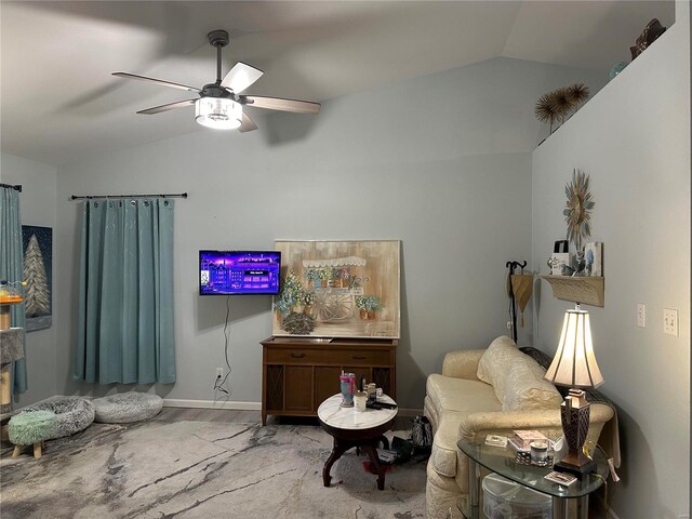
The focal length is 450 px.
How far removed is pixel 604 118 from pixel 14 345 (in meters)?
4.33

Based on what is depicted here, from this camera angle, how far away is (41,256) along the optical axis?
4.41m

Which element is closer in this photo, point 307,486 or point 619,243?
point 619,243

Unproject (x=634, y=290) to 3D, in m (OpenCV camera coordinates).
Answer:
(1.45, 0.15, 2.26)

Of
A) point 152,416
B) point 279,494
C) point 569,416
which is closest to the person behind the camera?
point 569,416

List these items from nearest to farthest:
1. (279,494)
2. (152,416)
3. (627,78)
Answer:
(627,78)
(279,494)
(152,416)

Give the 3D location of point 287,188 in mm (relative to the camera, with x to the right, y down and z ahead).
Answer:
(-577, -693, 4418)

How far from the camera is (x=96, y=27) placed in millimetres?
2504

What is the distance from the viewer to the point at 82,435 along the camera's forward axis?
3.71m

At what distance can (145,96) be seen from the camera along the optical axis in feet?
11.4

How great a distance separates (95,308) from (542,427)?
4121 millimetres

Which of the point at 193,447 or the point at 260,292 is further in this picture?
the point at 260,292

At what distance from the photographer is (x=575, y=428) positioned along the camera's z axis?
1983mm

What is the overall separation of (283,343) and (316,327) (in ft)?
1.41

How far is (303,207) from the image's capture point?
4398 mm

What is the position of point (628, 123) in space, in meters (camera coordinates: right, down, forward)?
(1.47, -0.70, 2.34)

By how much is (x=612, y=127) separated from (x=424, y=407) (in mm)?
2631

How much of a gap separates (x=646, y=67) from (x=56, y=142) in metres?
4.45

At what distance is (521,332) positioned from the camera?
13.6 feet

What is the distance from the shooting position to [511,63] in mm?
4148

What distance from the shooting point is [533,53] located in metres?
3.94

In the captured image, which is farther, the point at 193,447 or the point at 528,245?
the point at 528,245

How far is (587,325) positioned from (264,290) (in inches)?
111
